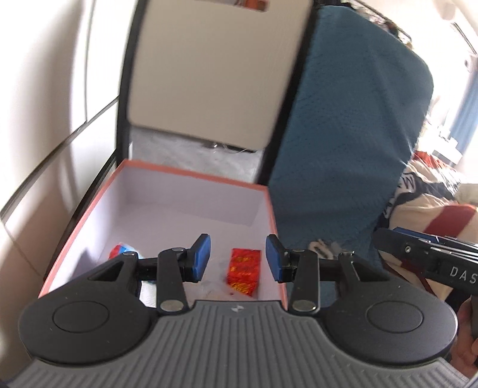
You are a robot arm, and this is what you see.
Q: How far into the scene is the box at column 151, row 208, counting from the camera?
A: Around 50.0 centimetres.
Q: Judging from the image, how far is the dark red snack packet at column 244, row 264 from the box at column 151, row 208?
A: The distance is about 24.8 centimetres.
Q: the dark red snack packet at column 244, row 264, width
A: About 5.8 centimetres across.
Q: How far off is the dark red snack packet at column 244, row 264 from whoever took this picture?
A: Approximately 41.9 centimetres.
